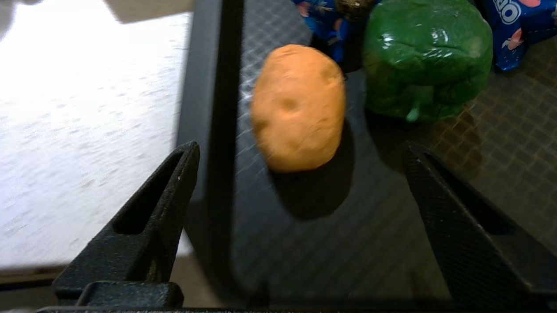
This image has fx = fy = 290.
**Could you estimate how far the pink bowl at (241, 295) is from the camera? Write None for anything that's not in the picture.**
None

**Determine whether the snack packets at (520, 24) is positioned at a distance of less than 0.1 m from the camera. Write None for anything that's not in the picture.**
No

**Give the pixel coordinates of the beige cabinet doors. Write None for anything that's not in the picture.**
None

